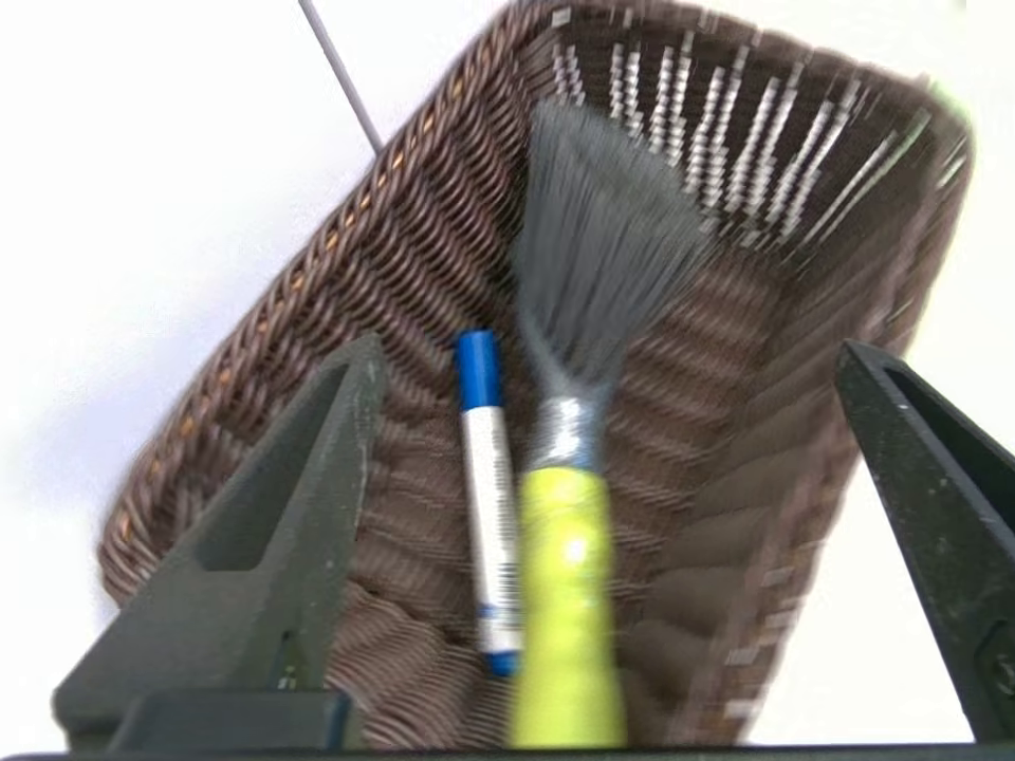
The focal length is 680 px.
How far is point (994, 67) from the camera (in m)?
0.381
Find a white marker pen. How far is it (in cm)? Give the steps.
Pixel: (492, 497)
Edge pixels: (476, 332), (504, 678)
Size in the image = sqrt((504 - 476)**2 + (678 - 332)**2) = 347 px
Physical size ~ 14.5 cm
Distance from the camera = focal length * physical size / size in the image = 680 * 14.5 / 347 = 28.4 cm
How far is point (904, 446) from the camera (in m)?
0.105
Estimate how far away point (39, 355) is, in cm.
18.4
